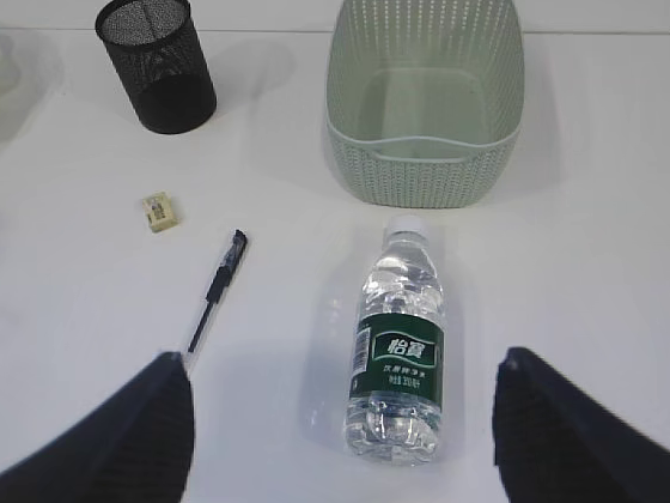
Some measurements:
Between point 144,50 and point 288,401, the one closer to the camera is point 288,401.
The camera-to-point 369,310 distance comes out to 40.0 cm.
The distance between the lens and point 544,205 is 49.2 cm.
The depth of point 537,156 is 52.1 cm.
